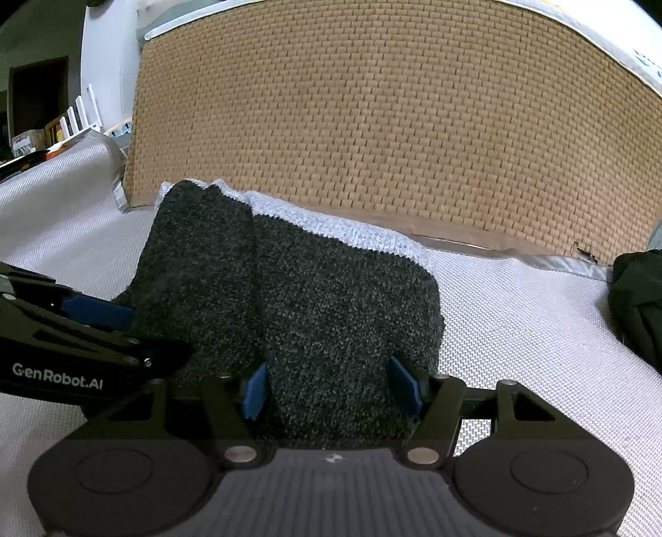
**Question:** What's the z-distance of the surface at (147,65) from the camera, in cm? Tell me briefly.
**Answer:** The surface at (147,65) appears at a camera distance of 45.6cm.

**Question:** Say the depth of the surface at (484,402). Answer in cm. Use a full sentence.
**Answer:** In this image, the depth of the surface at (484,402) is roughly 8.3cm.

**Question:** How far does the camera sit from the surface at (316,79), in cm? Use a full sentence.
**Answer:** Seen from the camera, the surface at (316,79) lies at a depth of 41.3cm.

**Question:** how much farther is the surface at (497,196) compared to the surface at (133,483)
Answer in cm. Use a full sentence.
**Answer:** The surface at (497,196) is more remote from the camera than the surface at (133,483) by 35.4cm.

**Question:** How far back from the lens is the surface at (566,115), in cm? Tell me briefly.
**Answer:** From the lens, the surface at (566,115) is about 30.0cm away.

**Question:** Tell me the distance between the camera and the surface at (533,84). Answer in cm. Tell me briefly.
**Answer:** The surface at (533,84) sits 30.1cm from the camera.

**Question:** The surface at (316,79) is how far from the surface at (566,115), in cm? Use a full sentence.
**Answer:** The actual distance between the surface at (566,115) and the surface at (316,79) is close to 39.7cm.

